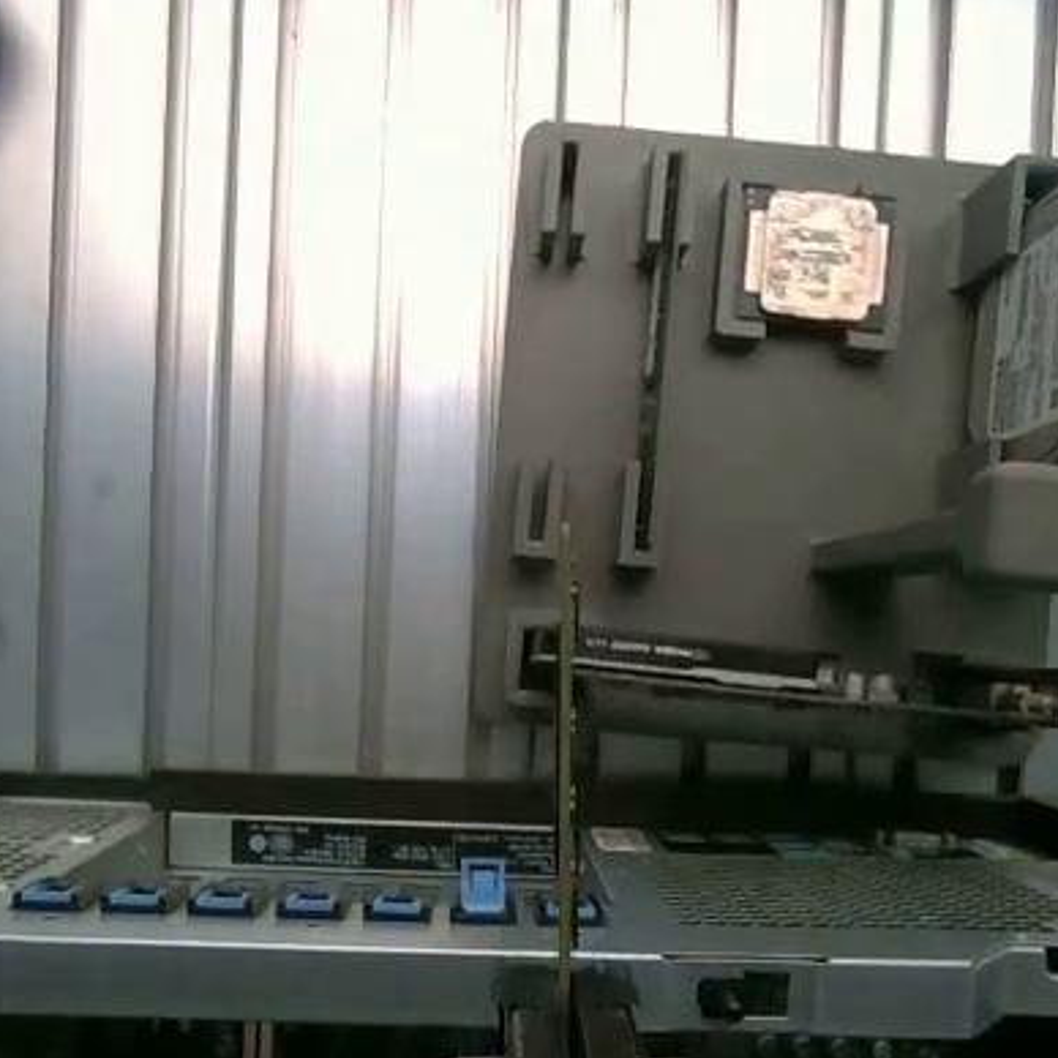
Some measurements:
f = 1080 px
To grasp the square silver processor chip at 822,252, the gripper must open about 0.043 m.
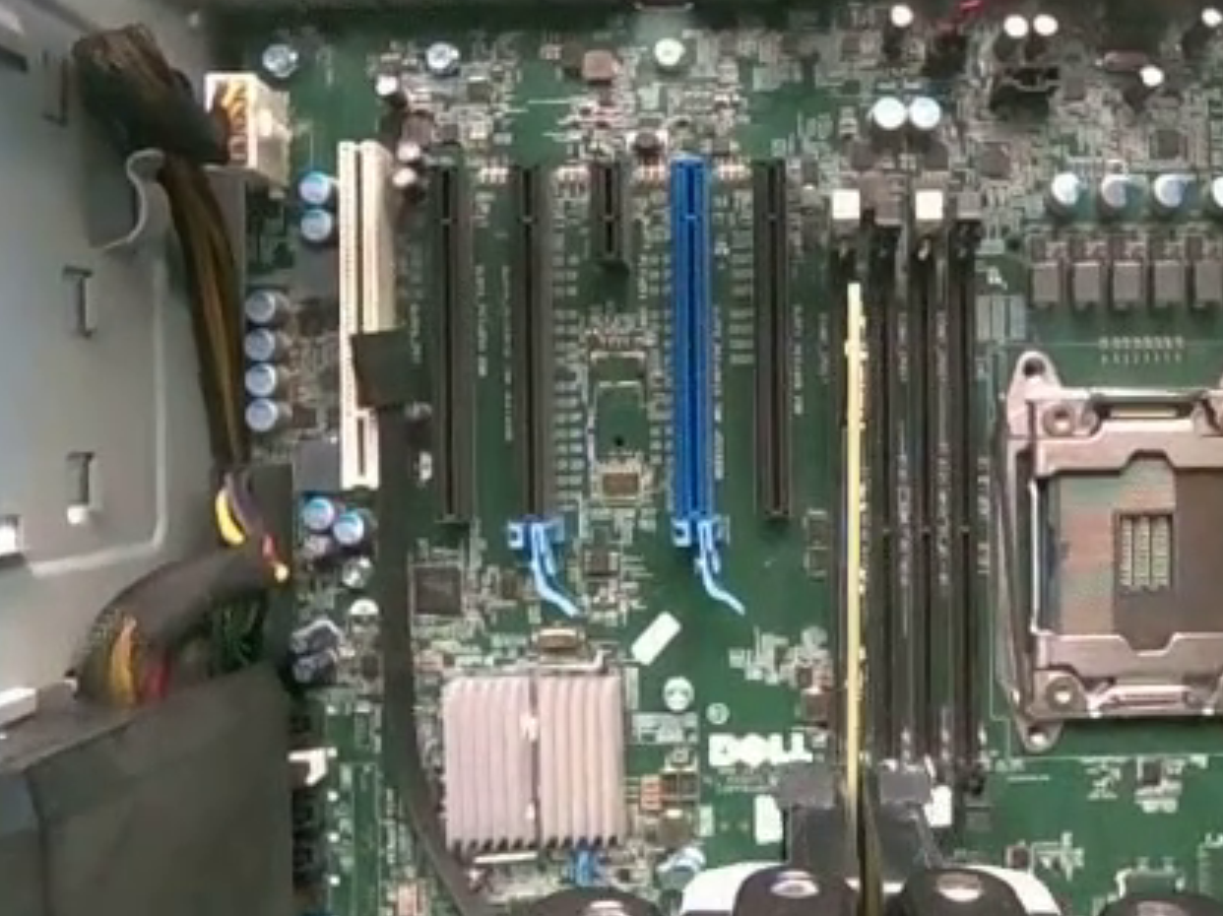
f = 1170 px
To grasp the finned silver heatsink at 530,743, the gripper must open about 0.044 m.
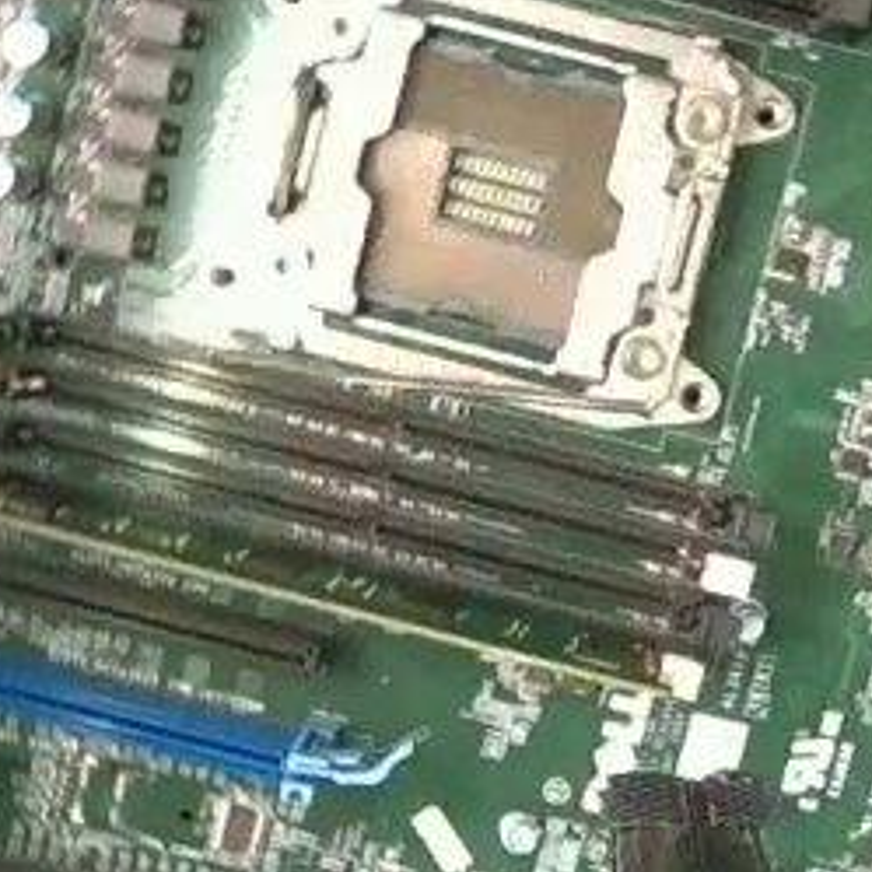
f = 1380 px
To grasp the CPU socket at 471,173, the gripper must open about 0.095 m.
